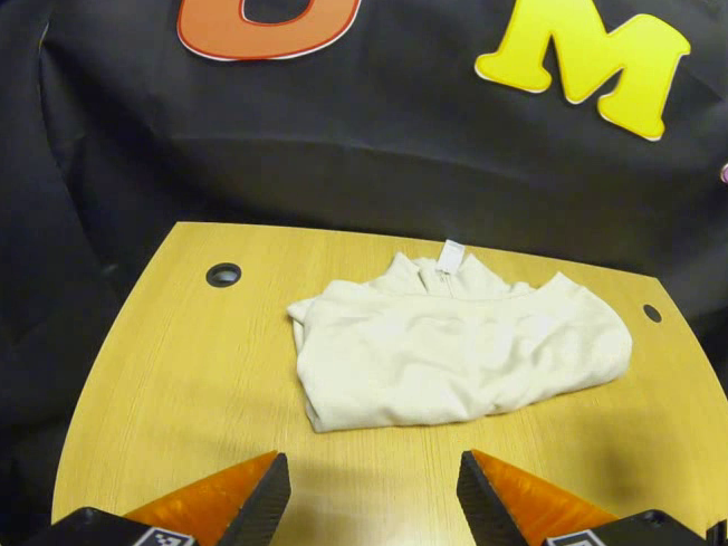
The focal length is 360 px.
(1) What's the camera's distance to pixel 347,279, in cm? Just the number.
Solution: 53.2
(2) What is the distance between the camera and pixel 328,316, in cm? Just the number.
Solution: 43.5
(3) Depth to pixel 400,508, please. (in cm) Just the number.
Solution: 27.3
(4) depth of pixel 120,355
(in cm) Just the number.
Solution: 37.8
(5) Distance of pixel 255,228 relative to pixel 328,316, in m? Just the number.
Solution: 0.282
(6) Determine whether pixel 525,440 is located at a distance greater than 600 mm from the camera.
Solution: no
